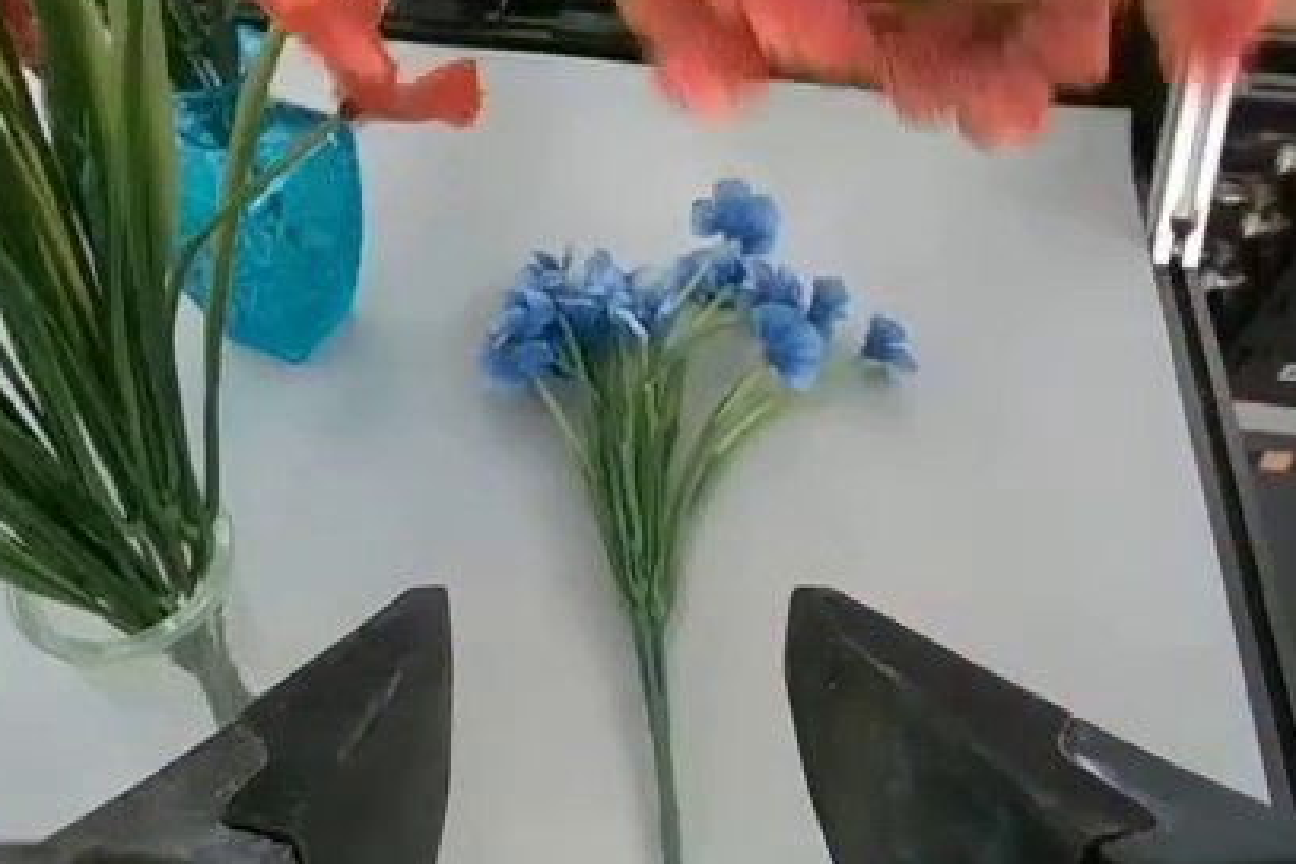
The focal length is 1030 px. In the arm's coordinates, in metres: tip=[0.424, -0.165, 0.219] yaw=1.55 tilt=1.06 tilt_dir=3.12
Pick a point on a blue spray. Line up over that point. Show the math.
Blue spray: at (681, 325)
Going straight down, the gripper lands: below the image
Gap right in the image ≈ 0.055 m
Gap up in the image ≈ 0.270 m
Image right, in the arm's axes = (cos(yaw), sin(yaw)) = (cos(1.55), sin(1.55)) = (0.021, 1.000)
Image up, in the arm's axes = (-sin(yaw), cos(yaw)) = (-1.000, 0.021)
Move = gap right × image right + gap up × image up = 0.055 × (0.021, 1.000) + 0.270 × (-1.000, 0.021) = (-0.269, 0.061) m
Goal = tip + move = (0.424, -0.165) + (-0.269, 0.061) = (0.155, -0.104) m
Length of the move = √((-0.269)² + 0.061²) = 0.276 m
Lined up before the move (within 0.02 m)? 0.276 ≥ 0.02, so no
